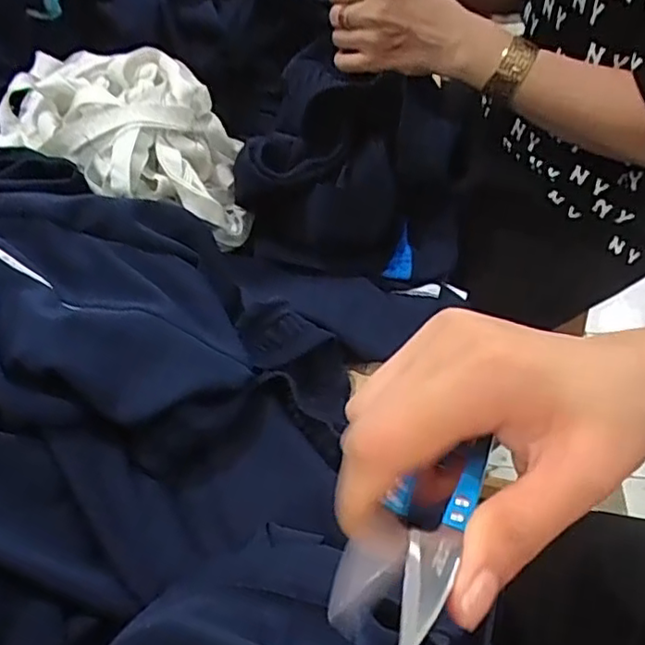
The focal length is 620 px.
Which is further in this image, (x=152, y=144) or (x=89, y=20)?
(x=89, y=20)

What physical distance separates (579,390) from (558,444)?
18mm

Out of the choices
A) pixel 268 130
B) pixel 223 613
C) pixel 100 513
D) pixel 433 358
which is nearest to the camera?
pixel 433 358

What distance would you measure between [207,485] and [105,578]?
0.080 meters

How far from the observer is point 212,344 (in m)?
0.413

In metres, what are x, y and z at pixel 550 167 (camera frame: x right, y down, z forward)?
(0.228, -0.156, 0.621)

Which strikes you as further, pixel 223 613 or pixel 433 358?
pixel 223 613

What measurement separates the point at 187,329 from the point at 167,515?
4.65 inches

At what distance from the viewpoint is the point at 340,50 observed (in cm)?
55.3

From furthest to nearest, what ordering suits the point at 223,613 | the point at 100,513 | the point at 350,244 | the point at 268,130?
the point at 268,130
the point at 350,244
the point at 100,513
the point at 223,613

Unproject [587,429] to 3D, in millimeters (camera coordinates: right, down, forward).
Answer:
(76, 31, 178)

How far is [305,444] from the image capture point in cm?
40.9

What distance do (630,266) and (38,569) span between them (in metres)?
0.576

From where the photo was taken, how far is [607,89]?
1.619 feet

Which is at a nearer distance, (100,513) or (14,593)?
(14,593)

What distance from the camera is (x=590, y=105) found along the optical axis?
19.46 inches

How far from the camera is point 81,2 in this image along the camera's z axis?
615 mm

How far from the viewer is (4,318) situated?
380 mm

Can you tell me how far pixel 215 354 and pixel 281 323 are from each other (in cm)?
7.0

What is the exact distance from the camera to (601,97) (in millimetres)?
493

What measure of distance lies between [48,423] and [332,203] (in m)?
0.292

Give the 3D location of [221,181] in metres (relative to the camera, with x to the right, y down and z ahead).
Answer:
(-0.093, -0.130, 0.581)

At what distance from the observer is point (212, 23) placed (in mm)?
669
